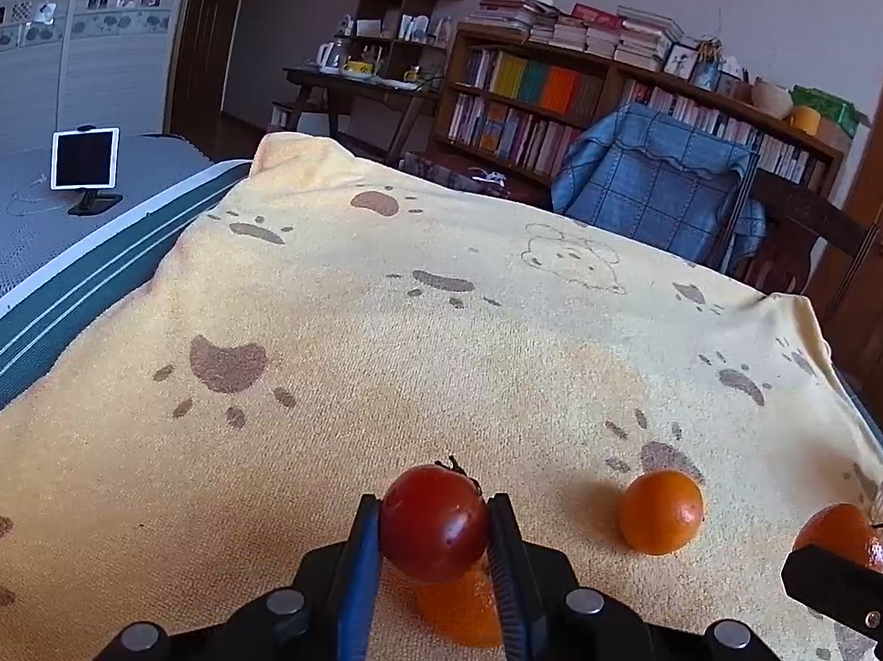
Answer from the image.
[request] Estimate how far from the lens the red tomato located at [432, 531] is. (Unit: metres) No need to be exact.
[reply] Somewhere near 0.11 m.
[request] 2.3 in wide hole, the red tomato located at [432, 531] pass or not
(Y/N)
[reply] Y.
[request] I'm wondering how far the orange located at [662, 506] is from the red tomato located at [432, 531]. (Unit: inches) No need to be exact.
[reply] About 5 in.
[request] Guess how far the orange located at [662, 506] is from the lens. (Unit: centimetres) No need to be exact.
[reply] Roughly 18 cm.
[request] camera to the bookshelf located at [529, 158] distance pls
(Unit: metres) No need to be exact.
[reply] I'd say 1.78 m.
